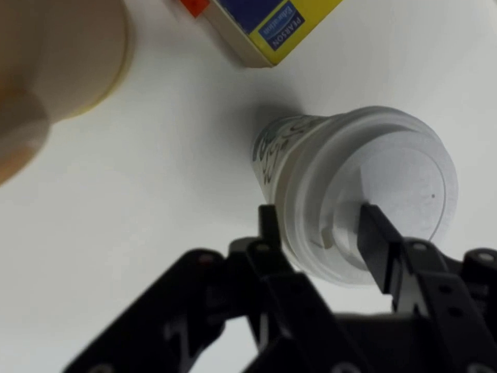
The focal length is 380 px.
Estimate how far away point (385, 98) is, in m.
0.294
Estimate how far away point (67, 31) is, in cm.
9.4
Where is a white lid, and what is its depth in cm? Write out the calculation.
Pixel: (375, 161)
Endpoints: (289, 242), (443, 146)
Apparent size = √((443 − 289)² + (242 − 146)²) = 181 px
True size ≈ 7.9 cm
Depth = focal length × true size / apparent size = 380 × 7.9 / 181 = 16.6 cm
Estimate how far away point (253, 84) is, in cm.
27.1
